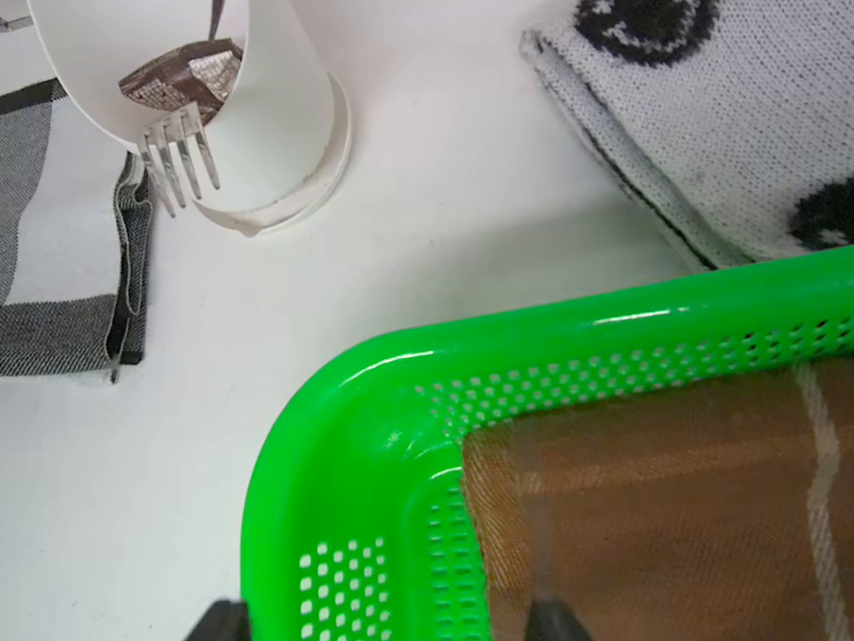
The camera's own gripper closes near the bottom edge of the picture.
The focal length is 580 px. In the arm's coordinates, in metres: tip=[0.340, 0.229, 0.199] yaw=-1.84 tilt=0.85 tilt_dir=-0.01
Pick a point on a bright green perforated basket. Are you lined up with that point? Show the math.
Bright green perforated basket: at (527, 345)
Going straight down, the gripper lands at: (487, 572)
Gap right in the image: about 0.026 m
Gap up in the image: about 0.076 m
Image right, in the arm's axes = (cos(yaw), sin(yaw)) = (cos(-1.84), sin(-1.84)) = (-0.266, -0.964)
Image up, in the arm's axes = (-sin(yaw), cos(yaw)) = (0.964, -0.266)
Move = gap right * image right + gap up * image up = 0.026 * (-0.266, -0.964) + 0.076 * (0.964, -0.266) = (0.066, -0.045) m
Target = tip + move = (0.340, 0.229) + (0.066, -0.045) = (0.406, 0.184) m
Length of the move = sqrt(0.066^2 + (-0.045)^2) = 0.080 m
Lined up (within 0.02 m)? 0.080 >= 0.02, so no
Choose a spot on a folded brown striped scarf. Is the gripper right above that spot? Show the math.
Folded brown striped scarf: at (794, 550)
Going straight down, the gripper lands at: (487, 572)
Gap right in the image: about 0.114 m
Gap up in the image: about 0.009 m
Image right, in the arm's axes = (cos(yaw), sin(yaw)) = (cos(-1.84), sin(-1.84)) = (-0.266, -0.964)
Image up, in the arm's axes = (-sin(yaw), cos(yaw)) = (0.964, -0.266)
Move = gap right * image right + gap up * image up = 0.114 * (-0.266, -0.964) + 0.009 * (0.964, -0.266) = (-0.022, -0.112) m
Target = tip + move = (0.340, 0.229) + (-0.022, -0.112) = (0.318, 0.117) m
Length of the move = sqrt((-0.022)^2 + (-0.112)^2) = 0.114 m
Lined up (within 0.02 m)? 0.114 >= 0.02, so no
